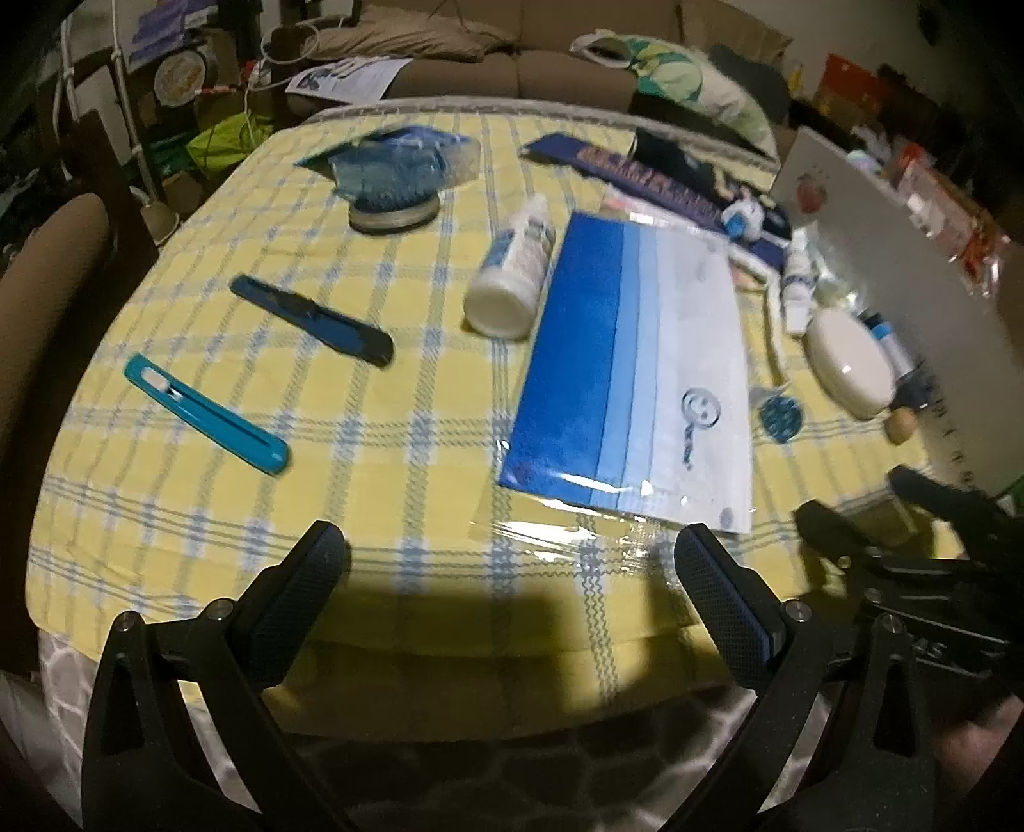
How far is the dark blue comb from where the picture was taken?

0.167 m

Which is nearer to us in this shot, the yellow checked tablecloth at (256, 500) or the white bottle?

the yellow checked tablecloth

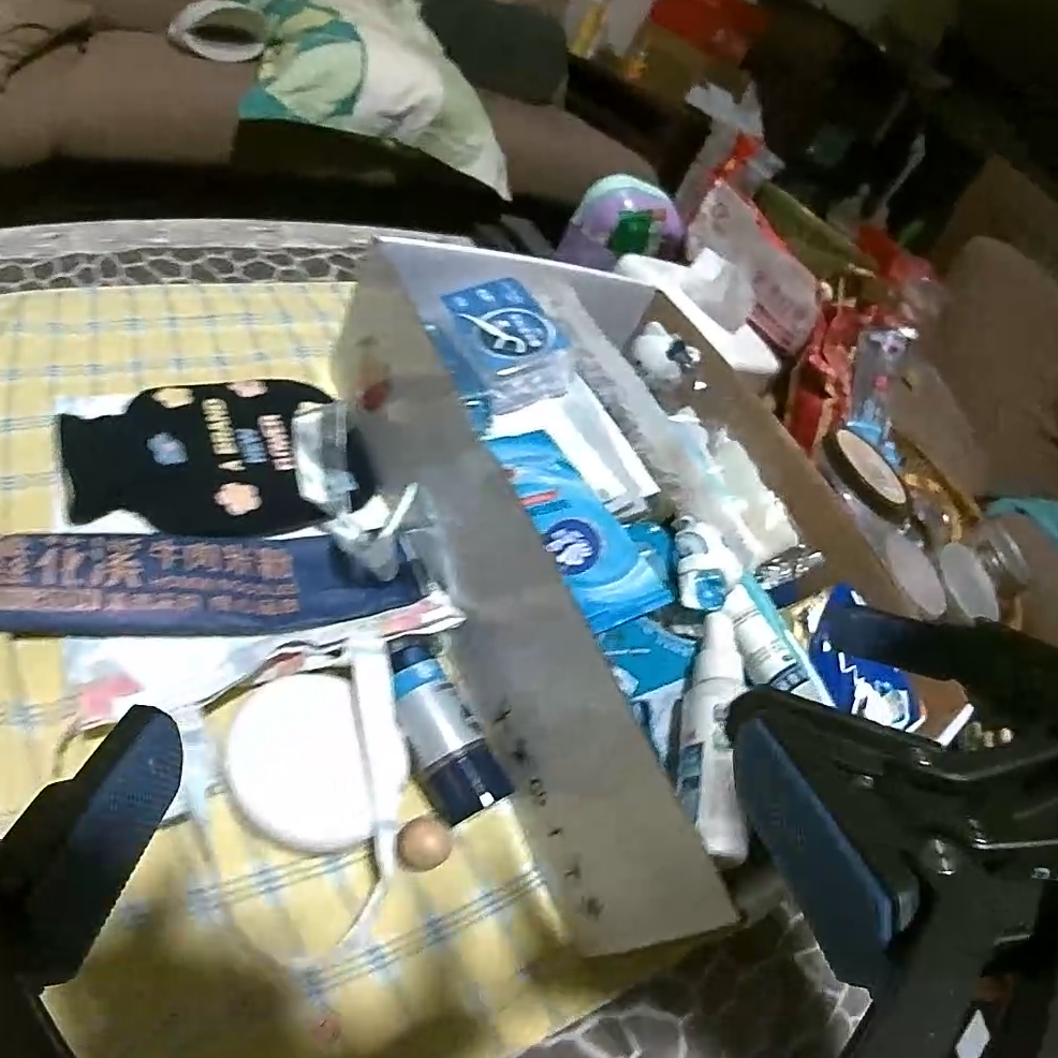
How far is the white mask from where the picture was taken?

0.253 m

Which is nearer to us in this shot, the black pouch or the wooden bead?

the wooden bead

